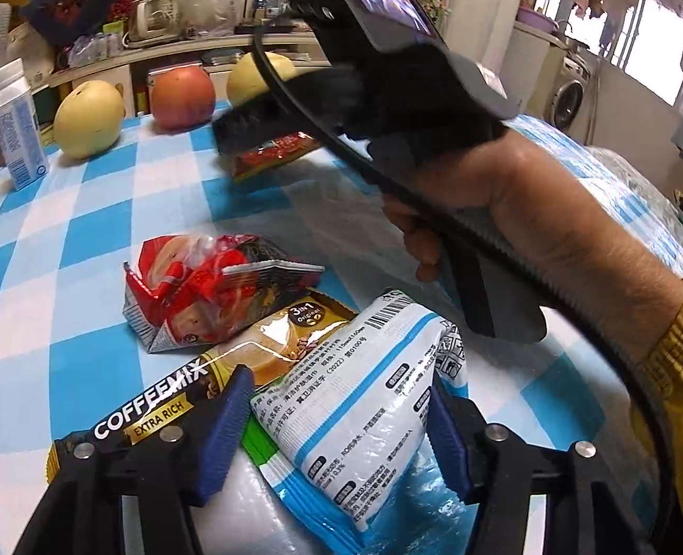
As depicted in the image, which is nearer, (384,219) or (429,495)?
(429,495)

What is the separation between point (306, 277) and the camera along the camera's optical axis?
0.14m

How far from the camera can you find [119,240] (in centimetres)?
17.1

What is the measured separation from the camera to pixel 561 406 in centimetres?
14.1

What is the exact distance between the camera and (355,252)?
194 millimetres

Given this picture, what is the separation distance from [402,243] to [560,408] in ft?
0.47

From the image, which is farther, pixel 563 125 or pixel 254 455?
pixel 563 125

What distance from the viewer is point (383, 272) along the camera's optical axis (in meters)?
0.19

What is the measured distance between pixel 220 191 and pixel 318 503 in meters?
0.21

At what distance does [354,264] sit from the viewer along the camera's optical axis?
7.36 inches

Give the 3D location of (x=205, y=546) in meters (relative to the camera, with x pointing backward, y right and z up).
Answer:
(-0.078, -0.049, -0.098)

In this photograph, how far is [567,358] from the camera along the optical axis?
0.538ft

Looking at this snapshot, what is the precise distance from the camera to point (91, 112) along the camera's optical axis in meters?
0.21

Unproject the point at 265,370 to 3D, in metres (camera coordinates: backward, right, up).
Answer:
(-0.118, -0.029, -0.036)

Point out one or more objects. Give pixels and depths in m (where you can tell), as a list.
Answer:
- checked tablecloth (52, 272)
- white-blue wipes packet (366, 418): 0.092 m

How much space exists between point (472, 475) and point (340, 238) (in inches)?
6.28

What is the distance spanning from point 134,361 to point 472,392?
163mm

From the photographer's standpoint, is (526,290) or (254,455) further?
(526,290)
